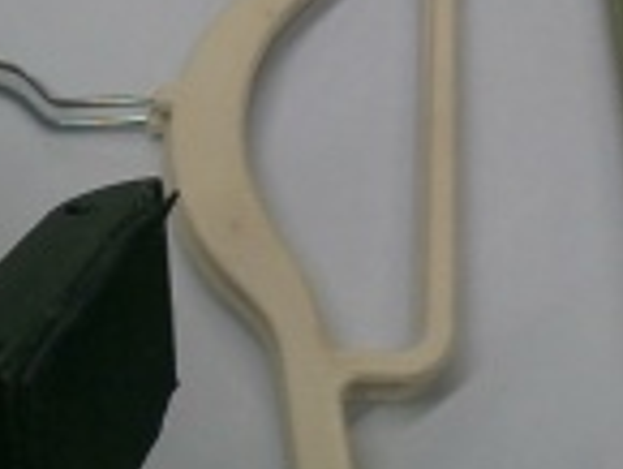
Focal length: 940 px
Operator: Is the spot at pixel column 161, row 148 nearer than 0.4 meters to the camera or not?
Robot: Yep.
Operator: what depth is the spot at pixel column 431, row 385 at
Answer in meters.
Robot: Somewhere near 0.196 meters.
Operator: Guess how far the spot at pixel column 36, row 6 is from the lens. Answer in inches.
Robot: That's 11.1 inches.
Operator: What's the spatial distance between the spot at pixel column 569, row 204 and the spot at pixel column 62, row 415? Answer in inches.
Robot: The distance is about 6.4 inches.
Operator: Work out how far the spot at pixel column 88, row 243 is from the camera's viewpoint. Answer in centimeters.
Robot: Looks like 8.9 centimeters.
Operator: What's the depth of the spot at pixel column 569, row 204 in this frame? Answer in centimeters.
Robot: About 21.7 centimeters.
